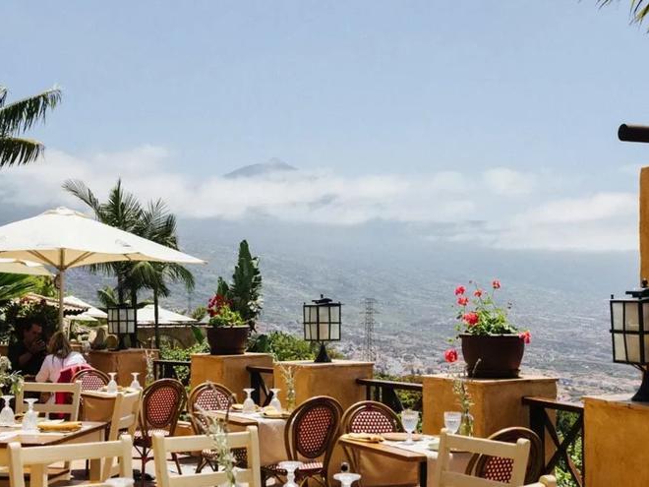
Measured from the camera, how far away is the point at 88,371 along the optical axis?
900 centimetres

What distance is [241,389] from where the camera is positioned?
10067mm

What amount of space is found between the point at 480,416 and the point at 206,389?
2729mm

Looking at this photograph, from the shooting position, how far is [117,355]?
11.7m

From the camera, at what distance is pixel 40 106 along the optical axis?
23.6 metres

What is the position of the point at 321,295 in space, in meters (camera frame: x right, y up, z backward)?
(-0.03, -0.51, -9.23)

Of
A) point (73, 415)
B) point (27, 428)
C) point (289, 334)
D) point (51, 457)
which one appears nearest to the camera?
point (51, 457)

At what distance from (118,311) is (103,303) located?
36.5m

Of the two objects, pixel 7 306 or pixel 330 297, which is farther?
pixel 7 306

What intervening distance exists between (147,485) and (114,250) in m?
2.13

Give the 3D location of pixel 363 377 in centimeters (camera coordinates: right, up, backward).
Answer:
(36, -124, -876)

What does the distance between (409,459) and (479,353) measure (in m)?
1.35

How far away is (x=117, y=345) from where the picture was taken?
40.2 ft

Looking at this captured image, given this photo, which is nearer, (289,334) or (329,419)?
(329,419)

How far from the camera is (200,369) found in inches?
404

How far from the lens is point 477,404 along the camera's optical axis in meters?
6.37

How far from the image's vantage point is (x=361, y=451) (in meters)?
6.05

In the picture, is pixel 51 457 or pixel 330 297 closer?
pixel 51 457

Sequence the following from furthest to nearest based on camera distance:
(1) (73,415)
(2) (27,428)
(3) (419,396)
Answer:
(3) (419,396), (1) (73,415), (2) (27,428)

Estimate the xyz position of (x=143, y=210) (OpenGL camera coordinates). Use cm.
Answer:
(-672, 124, -3470)

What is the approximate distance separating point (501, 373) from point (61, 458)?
361cm

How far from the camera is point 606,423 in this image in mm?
4452

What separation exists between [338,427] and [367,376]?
6.82ft
